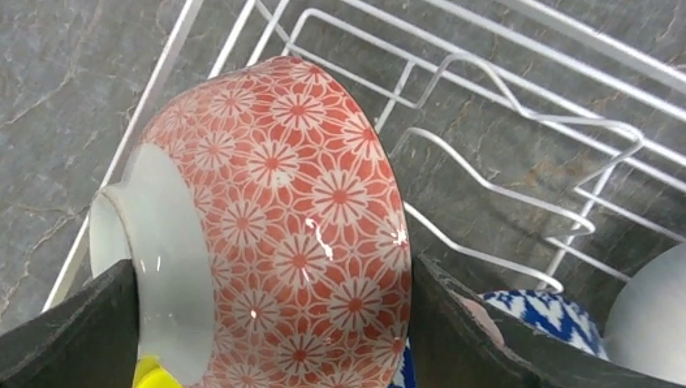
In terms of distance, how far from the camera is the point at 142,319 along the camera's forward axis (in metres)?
0.134

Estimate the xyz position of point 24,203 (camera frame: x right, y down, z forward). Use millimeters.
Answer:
(-199, 6, 330)

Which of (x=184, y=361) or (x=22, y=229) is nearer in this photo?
(x=184, y=361)

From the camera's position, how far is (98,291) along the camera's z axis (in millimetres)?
109

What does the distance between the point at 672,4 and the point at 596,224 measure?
0.118 metres

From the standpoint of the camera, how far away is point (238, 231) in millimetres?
126

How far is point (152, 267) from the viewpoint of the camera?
13.0cm

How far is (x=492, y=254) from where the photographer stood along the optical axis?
31.3 centimetres

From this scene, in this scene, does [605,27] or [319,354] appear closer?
[319,354]

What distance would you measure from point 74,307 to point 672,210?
300mm

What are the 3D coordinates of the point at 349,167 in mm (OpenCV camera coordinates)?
(1, -6, 132)

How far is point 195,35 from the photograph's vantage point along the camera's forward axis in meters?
0.320

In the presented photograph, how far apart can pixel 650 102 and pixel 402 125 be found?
4.93 inches

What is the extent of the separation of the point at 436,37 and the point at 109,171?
202mm

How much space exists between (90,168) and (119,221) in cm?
21.6

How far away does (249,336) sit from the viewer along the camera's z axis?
0.421 ft

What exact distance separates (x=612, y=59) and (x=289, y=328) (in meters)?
0.255

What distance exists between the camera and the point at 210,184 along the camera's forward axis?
0.422 ft

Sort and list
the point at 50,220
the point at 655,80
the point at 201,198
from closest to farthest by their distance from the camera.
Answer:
the point at 201,198
the point at 655,80
the point at 50,220

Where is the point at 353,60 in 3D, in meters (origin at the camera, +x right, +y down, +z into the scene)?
(0.005, -0.074, 0.315)

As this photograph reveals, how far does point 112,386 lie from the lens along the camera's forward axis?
0.107 m

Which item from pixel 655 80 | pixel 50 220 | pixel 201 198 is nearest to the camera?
pixel 201 198

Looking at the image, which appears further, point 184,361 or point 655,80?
point 655,80
